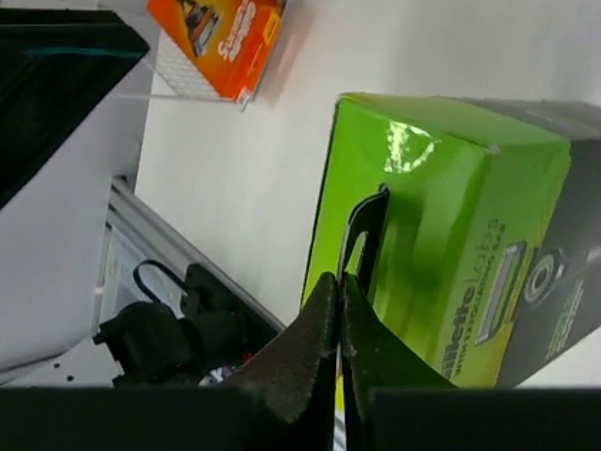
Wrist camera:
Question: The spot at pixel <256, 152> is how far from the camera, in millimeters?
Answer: I'd say 579 mm.

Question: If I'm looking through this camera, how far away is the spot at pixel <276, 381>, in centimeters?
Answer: 8.0 cm or so.

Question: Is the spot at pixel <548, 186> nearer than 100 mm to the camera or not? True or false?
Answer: False

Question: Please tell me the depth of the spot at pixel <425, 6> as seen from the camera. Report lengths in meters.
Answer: About 0.417 m from the camera.

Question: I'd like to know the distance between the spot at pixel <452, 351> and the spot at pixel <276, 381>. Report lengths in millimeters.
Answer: Looks like 87 mm.

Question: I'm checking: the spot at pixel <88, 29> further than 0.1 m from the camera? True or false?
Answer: True

